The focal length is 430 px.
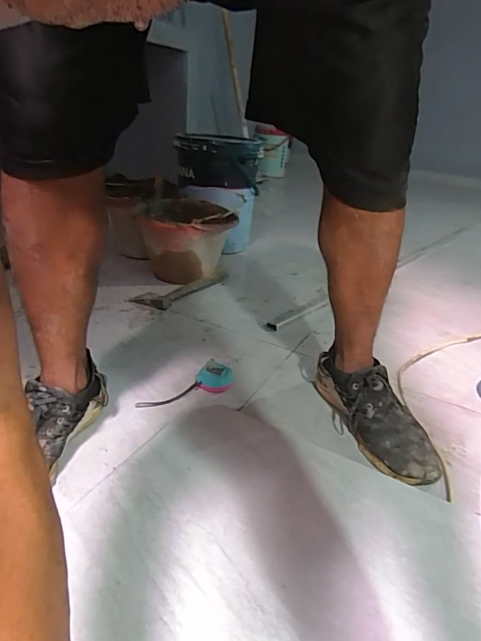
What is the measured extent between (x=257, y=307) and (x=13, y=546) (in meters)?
1.002

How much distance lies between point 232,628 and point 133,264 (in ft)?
3.682

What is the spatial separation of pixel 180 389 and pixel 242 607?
42.7 cm

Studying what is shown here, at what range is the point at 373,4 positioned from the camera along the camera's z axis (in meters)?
0.444

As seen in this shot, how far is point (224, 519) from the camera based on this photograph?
1.827ft

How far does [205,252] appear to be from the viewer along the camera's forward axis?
4.198 ft

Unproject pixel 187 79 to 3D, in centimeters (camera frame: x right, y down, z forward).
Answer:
(-27.9, -128.0, 230.8)

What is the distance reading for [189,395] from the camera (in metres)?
0.801

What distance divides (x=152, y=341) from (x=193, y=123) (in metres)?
1.856

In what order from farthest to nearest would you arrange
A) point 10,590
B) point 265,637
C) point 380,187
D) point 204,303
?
1. point 204,303
2. point 380,187
3. point 265,637
4. point 10,590

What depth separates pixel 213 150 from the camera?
142.9cm

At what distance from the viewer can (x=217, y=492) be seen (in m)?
0.594

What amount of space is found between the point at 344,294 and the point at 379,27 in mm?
349

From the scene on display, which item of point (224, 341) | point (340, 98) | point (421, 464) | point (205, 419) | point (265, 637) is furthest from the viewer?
point (224, 341)

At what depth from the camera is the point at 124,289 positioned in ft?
3.922

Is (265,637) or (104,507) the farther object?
(104,507)

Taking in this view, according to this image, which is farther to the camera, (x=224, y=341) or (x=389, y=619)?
(x=224, y=341)

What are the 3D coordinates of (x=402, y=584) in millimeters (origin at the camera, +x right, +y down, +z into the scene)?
(184, 299, 492)

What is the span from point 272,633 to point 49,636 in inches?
10.85

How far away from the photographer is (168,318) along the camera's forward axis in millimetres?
1110

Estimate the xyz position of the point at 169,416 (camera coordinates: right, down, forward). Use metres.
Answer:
(-0.122, 0.165, 0.747)

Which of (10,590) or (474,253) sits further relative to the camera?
(474,253)

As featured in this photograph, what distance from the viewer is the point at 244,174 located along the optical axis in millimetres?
1456
